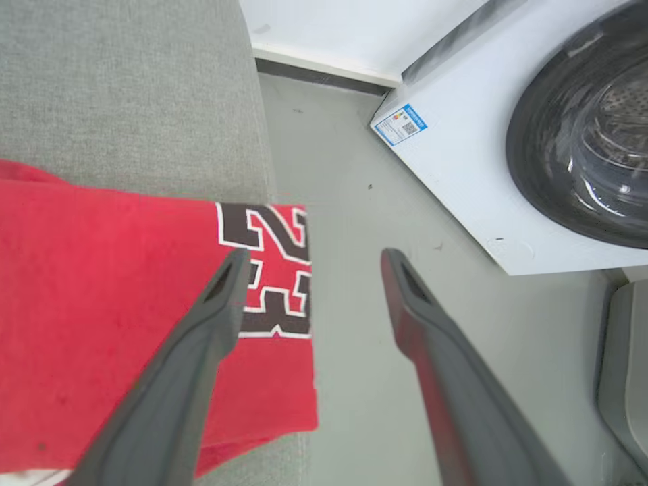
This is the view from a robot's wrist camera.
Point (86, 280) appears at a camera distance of 153mm.
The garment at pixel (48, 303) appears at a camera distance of 145mm.
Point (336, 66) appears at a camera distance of 669mm.
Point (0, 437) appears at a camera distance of 129mm.
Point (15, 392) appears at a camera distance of 134mm.
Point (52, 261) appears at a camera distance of 147mm.
